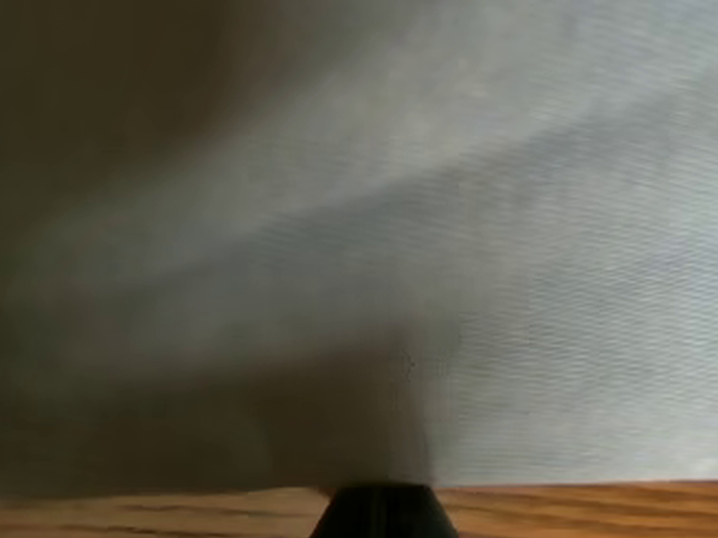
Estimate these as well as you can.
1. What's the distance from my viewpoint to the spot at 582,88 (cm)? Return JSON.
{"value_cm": 7.1}
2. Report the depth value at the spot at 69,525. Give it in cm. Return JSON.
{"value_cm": 9.5}
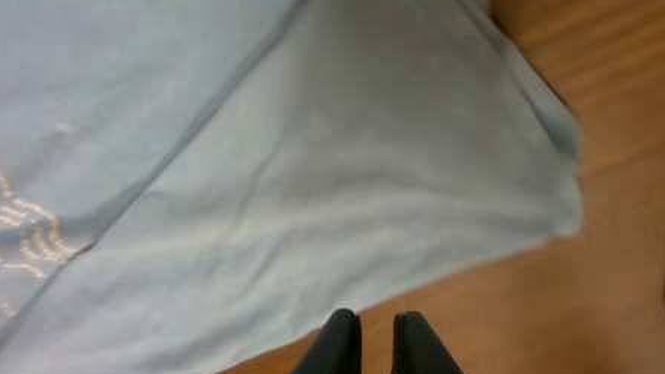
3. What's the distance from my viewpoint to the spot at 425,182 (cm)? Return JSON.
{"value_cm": 21.5}
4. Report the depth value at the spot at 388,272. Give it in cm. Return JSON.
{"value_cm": 24.9}
